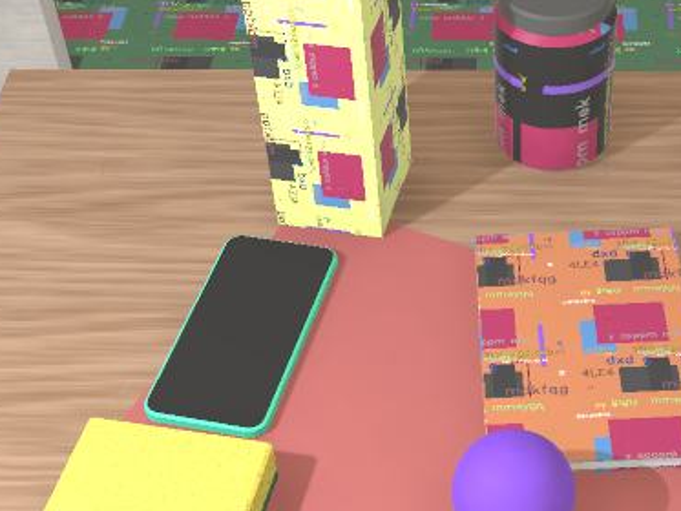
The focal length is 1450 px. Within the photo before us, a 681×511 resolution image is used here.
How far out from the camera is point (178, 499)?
790 millimetres

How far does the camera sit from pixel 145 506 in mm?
788

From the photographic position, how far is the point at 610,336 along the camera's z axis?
87.1 centimetres

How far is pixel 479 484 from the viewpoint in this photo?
29.20 inches

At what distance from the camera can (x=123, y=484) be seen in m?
0.801

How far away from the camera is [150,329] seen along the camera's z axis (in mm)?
927

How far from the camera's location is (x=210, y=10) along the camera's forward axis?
2.451 m
